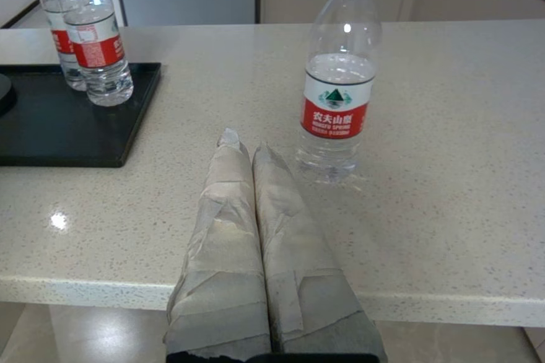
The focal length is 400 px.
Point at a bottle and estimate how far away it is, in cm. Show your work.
Position in the image: (347, 28)
Endpoints: (306, 66), (375, 74)
Size in the image = √((375 - 306)² + (74 - 66)²) = 69 px
Actual size ≈ 5.9 cm
Depth = focal length × actual size / size in the image = 400 × 5.9 / 69 = 34.2 cm
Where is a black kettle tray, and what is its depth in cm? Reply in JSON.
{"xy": [56, 131], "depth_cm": 50.9}
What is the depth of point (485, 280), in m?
0.328
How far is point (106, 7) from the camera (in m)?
0.473
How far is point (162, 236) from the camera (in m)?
0.376
